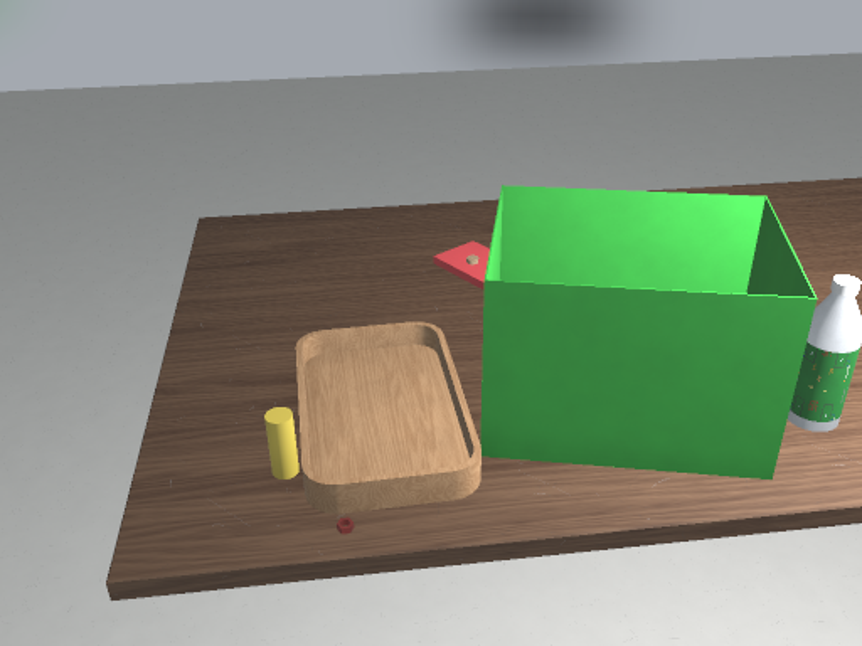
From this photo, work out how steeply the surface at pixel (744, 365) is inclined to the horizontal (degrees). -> 90
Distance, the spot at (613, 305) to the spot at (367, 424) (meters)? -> 0.353
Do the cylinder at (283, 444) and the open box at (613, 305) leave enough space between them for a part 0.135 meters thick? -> Yes.
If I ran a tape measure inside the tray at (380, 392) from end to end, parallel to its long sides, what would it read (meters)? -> 0.310
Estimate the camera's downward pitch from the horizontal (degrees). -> 31
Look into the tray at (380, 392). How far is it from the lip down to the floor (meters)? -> 0.034
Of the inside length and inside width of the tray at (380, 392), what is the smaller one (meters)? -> 0.187
